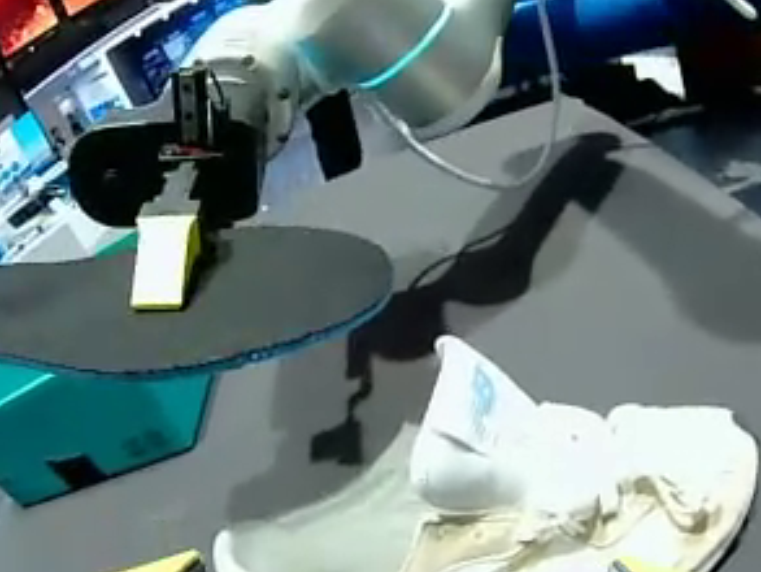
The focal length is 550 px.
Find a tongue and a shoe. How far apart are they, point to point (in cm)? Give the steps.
Tongue: pixel (463, 466), depth ≈ 20.2 cm
Shoe: pixel (481, 536), depth ≈ 22.0 cm
Gap across the image ≈ 3.5 cm
Depth gap = 22.0 − 20.2 = 1.8 cm
Straight-line distance = √(gap across the image² + depth gap²) = √(3.5² + 1.8²) = 3.9 cm
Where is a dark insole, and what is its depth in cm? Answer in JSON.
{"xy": [279, 289], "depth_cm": 20.6}
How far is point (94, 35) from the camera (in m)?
4.603
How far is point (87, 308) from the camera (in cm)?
19.0
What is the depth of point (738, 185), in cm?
188.9
